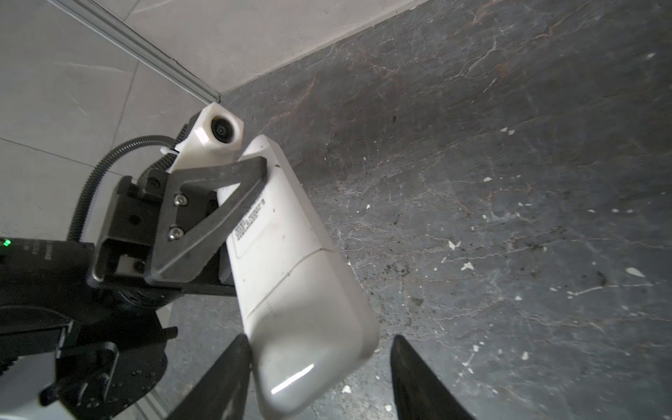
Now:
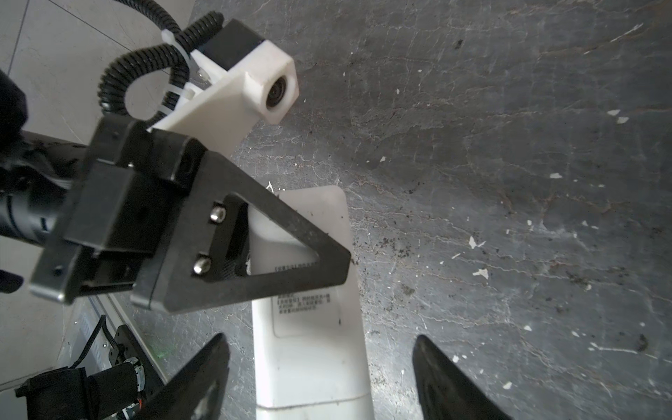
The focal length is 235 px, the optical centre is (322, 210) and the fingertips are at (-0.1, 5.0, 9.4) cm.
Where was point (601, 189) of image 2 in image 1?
[519, 178]
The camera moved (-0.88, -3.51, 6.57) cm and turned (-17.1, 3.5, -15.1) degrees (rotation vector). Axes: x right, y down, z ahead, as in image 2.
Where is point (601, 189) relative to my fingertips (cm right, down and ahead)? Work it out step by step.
Same point in image 1: (519, 178)
Lens distortion: small
Corrected for the turn = (519, 178) rotated by (17.1, -3.5, 15.1) degrees = (516, 159)
Parallax in x = 516 - 601 = -85 px
Pixels from centre = 516 - 322 = 194 px
Depth = (focal length * move right - pixels from centre * move ahead) / parallax = (235 * (-0.88) - 194 * 6.57) / (-85) = (-206.8 - 1274.58) / (-85) = -1481.38 / (-85) = 17.4 cm
Right of the camera = (x - centre x) * depth / focal length = (601 - 322) * 17.4 / 235 = 20.7 cm
Down from the camera = (y - centre y) * depth / focal length = (189 - 210) * 17.4 / 235 = -1.6 cm
From the fingertips = (right, down, depth) - fingertips = (20.7, -1.6, 17.4) - (-0.1, 5.0, 9.4) = (20.8, -6.6, 8.0) cm
Is that point where the fingertips would close? no
